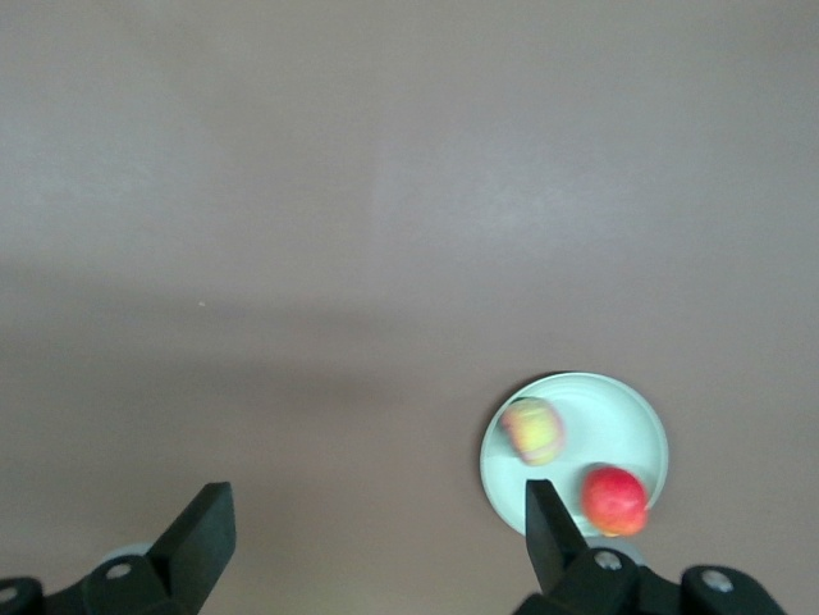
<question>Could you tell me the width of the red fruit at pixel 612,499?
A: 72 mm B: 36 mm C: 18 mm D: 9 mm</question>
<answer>A</answer>
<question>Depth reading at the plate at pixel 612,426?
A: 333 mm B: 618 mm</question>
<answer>B</answer>
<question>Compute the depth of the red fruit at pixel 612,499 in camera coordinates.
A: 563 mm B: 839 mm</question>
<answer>A</answer>
